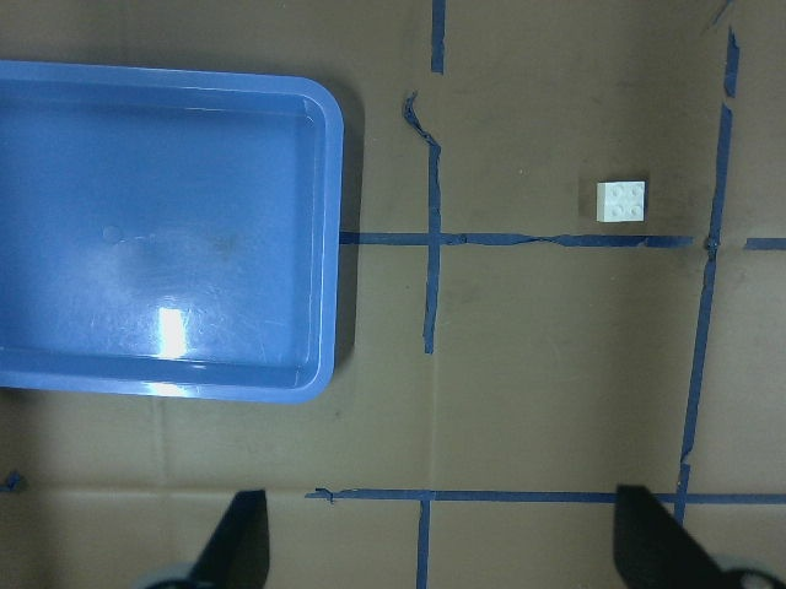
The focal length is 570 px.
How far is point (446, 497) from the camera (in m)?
0.53
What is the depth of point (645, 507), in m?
0.13
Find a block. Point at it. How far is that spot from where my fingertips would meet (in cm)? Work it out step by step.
Where the fingertips would meet: at (438, 504), depth ≈ 16.0 cm
Block: at (620, 199), depth ≈ 45.8 cm
Ahead = object depth − fingertip depth = 45.8 − 16.0 = 29.8 cm
Right of the fingertips ≈ 16.7 cm
Down from the fingertips ≈ -13.4 cm
Straight-line distance = √(ahead² + right² + down²) = √(29.8² + 16.7² + (-13.4)²) = 36.7 cm
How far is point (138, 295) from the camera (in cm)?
49.6
